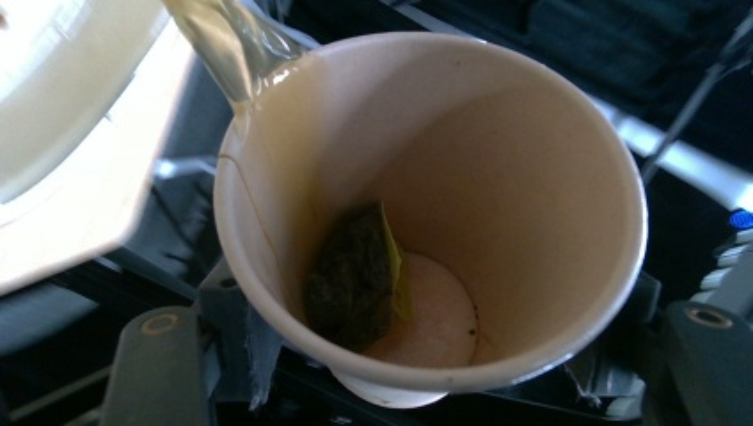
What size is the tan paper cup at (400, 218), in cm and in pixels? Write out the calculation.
Actual span ≈ 6.9 cm
Opposite edges: (227, 258), (632, 165)
Span in the image = √((632 − 227)² + (258 − 165)²) = 416 px
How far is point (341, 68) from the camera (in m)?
0.084
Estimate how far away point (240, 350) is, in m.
0.071
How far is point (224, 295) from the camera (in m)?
0.068
